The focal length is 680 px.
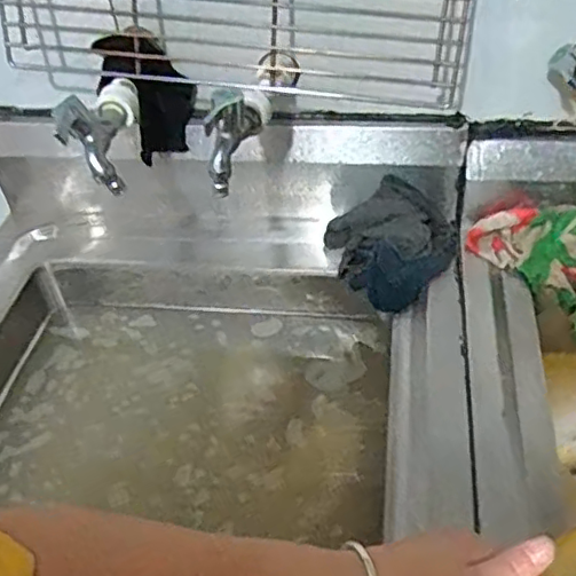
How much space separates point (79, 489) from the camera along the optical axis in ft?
2.43

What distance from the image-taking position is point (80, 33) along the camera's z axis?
765 millimetres

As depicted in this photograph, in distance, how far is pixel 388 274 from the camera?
2.652 ft

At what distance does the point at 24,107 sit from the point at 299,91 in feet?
1.22

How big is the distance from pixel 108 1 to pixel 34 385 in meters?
0.46

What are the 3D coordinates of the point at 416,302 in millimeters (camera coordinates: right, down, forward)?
(150, 17, 792)

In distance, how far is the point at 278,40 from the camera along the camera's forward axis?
0.73 m

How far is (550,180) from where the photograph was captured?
0.81 meters

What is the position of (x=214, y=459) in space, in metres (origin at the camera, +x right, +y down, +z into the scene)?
(-0.080, 0.189, 0.747)

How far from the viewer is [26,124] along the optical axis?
90.5cm

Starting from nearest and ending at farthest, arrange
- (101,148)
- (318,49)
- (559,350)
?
1. (101,148)
2. (318,49)
3. (559,350)

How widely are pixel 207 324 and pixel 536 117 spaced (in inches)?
19.33

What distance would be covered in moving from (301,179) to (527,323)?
0.34m

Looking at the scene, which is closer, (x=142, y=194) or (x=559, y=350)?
(x=559, y=350)

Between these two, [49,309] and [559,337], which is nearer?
[559,337]

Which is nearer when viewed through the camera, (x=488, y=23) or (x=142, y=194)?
(x=488, y=23)

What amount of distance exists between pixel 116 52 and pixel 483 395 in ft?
1.75

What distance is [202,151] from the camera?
2.907 ft

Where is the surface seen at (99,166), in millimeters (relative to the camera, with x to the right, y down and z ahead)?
(-184, -118, 667)

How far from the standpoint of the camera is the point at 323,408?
0.78 meters

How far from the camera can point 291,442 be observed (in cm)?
75.4

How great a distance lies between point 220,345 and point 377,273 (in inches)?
8.89

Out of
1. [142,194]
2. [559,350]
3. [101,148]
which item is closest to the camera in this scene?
[101,148]
